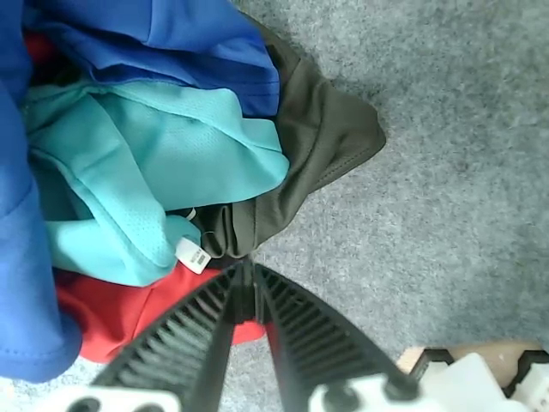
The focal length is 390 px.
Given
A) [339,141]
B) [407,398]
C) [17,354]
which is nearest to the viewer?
[407,398]

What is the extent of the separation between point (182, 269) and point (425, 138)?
0.150 metres

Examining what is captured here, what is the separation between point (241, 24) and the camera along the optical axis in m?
0.180

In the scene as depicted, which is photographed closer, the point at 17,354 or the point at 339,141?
the point at 17,354

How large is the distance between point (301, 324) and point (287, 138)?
0.419 feet

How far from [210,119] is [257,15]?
0.337 ft

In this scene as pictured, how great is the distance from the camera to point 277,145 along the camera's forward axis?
18.3cm

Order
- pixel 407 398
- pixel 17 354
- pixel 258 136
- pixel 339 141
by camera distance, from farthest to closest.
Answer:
pixel 339 141
pixel 258 136
pixel 17 354
pixel 407 398

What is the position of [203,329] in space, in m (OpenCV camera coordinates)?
(-0.017, 0.030, 0.096)

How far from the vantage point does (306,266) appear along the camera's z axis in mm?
244

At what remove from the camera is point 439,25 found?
0.207 metres

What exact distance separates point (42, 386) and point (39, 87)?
0.260 m

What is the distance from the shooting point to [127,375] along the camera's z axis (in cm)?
8.1

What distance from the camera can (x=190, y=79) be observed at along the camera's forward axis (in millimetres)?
168

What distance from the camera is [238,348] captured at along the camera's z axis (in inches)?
10.45

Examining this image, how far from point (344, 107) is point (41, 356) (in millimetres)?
167

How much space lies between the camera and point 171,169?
159 mm

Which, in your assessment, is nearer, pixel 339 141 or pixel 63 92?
pixel 63 92

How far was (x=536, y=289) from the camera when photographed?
218 mm

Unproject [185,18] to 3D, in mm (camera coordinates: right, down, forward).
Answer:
(-36, -78, 161)

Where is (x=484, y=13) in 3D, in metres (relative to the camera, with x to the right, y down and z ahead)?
(0.109, -0.100, 0.201)

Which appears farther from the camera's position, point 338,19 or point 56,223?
point 338,19

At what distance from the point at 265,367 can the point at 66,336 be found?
0.491 feet
